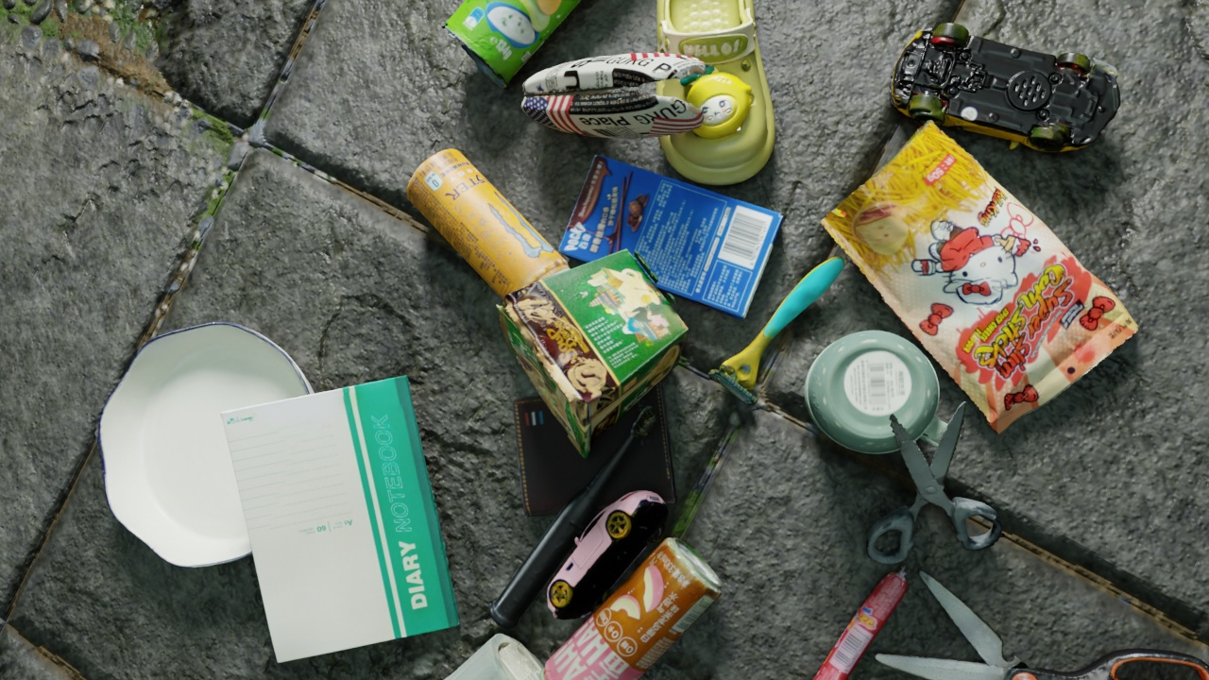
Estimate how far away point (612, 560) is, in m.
0.638
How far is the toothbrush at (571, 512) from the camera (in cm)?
66.2
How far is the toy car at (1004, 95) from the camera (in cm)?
63.2
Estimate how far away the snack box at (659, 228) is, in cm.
68.2
